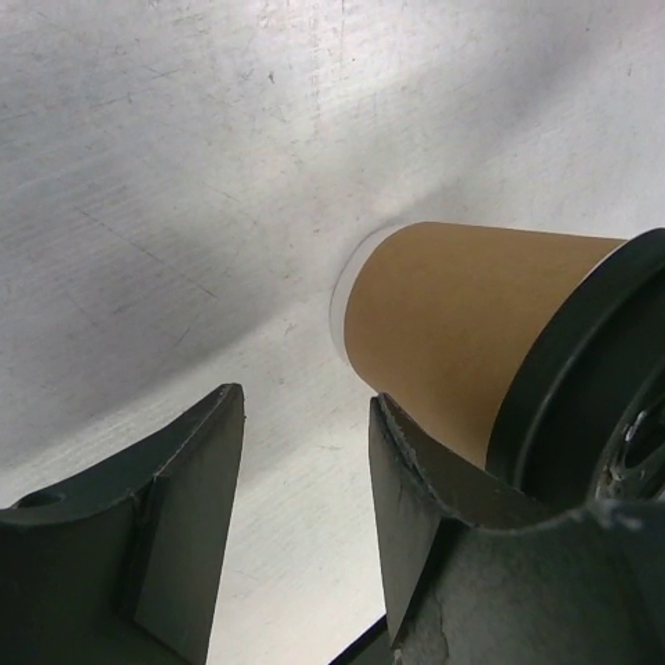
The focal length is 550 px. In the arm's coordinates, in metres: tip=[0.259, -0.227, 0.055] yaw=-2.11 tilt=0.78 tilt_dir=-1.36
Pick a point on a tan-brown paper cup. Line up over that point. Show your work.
Tan-brown paper cup: pixel (441, 305)
Going straight down, the gripper lands at: (234, 350)
Error right in the picture ≈ 0.039 m
Error up in the picture ≈ 0.023 m
Picture right, in the arm's axes = (cos(yaw), sin(yaw)) = (cos(-2.11), sin(-2.11)) = (-0.513, -0.858)
Picture up, in the arm's axes = (-sin(yaw), cos(yaw)) = (0.858, -0.513)
Move = error right * picture right + error up * picture up = 0.039 * (-0.513, -0.858) + 0.023 * (0.858, -0.513) = (0.000, -0.045) m
Target = tip + move = (0.259, -0.227) + (0.000, -0.045) = (0.259, -0.272) m
Distance to move = sqrt(0.000^2 + (-0.045)^2) = 0.045 m
Lined up to begin with (within 0.02 m)? 0.045 >= 0.02, so no
